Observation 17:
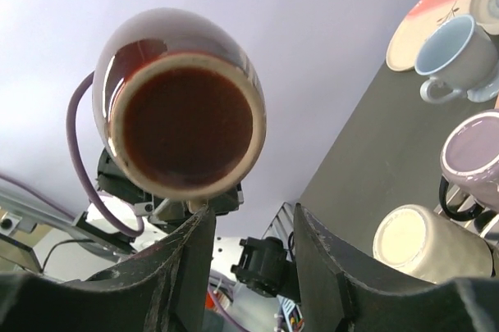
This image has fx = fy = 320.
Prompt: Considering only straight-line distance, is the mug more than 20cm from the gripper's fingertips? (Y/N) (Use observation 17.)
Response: Y

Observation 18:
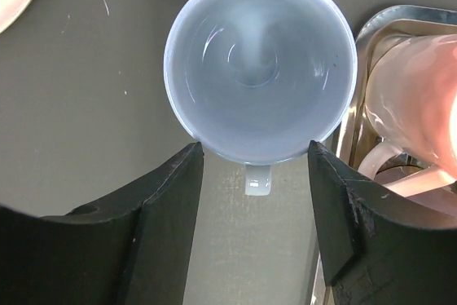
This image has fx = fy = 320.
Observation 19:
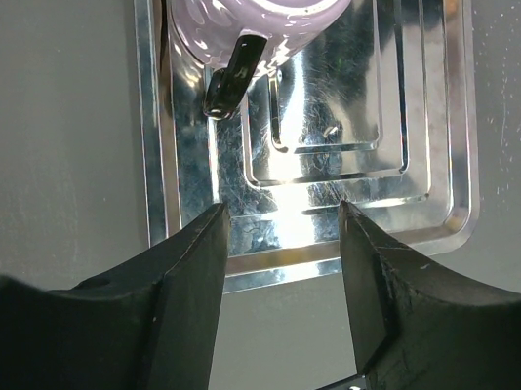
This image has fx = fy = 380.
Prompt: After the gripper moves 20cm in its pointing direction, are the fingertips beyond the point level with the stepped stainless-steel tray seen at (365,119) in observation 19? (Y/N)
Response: Y

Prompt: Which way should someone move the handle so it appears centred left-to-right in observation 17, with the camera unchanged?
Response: left

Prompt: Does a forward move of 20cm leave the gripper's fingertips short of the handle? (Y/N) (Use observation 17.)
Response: Y

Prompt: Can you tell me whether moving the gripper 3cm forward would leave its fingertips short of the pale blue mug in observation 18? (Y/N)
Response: Y

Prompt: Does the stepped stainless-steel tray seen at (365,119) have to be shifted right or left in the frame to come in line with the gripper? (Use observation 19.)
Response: left

